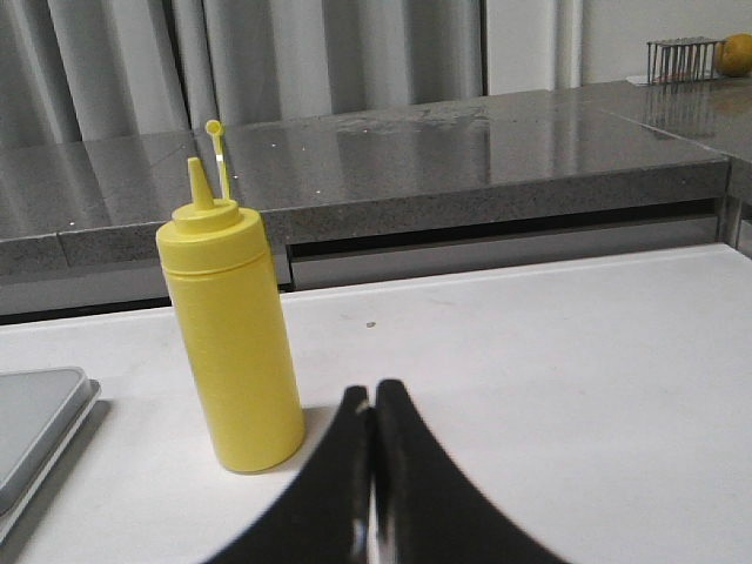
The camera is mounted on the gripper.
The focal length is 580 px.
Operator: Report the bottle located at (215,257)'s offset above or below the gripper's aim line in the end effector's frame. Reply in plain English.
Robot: Move 3.4 centimetres down.
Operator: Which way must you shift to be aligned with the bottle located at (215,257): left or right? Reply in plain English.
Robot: Pretty sure it's left.
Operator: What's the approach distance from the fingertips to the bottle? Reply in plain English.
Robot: It's 19.7 centimetres.
